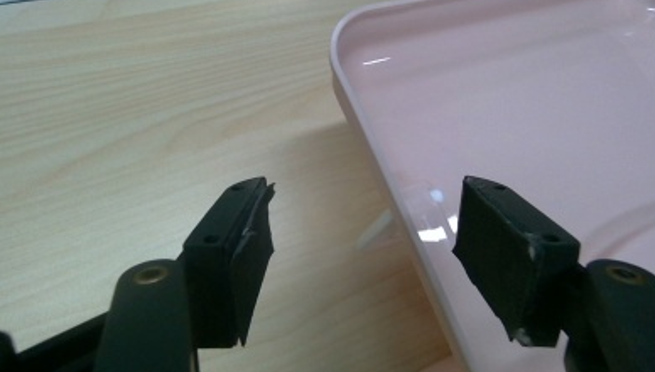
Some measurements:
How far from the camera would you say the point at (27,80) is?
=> 21.3 cm.
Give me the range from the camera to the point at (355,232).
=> 23.2 cm.
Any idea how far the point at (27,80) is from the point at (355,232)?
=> 21.4 cm.
